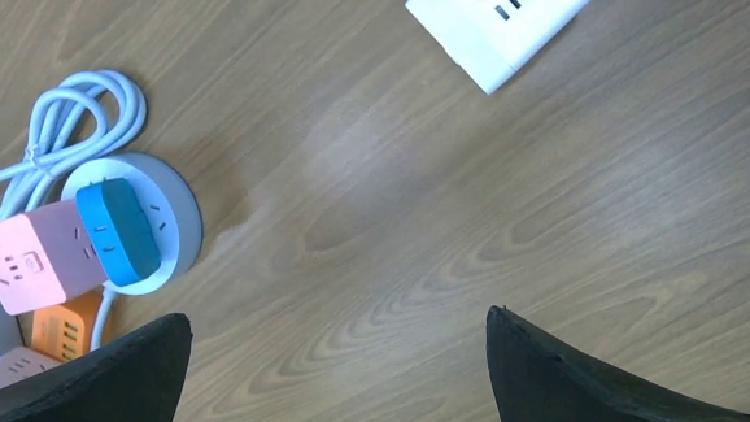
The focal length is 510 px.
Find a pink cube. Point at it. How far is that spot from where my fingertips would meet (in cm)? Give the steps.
Where the fingertips would meet: pixel (335, 323), depth ≈ 14.9 cm
Pink cube: pixel (38, 260), depth ≈ 30.8 cm
Ahead = object depth − fingertip depth = 30.8 − 14.9 = 15.9 cm
Right of the fingertips ≈ -18.6 cm
Down from the fingertips ≈ -1.7 cm
Straight-line distance = √(ahead² + right² + down²) = √(15.9² + (-18.6)² + (-1.7)²) = 24.5 cm
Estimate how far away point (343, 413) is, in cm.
39.2
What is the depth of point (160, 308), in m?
0.41
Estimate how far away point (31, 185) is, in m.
0.37
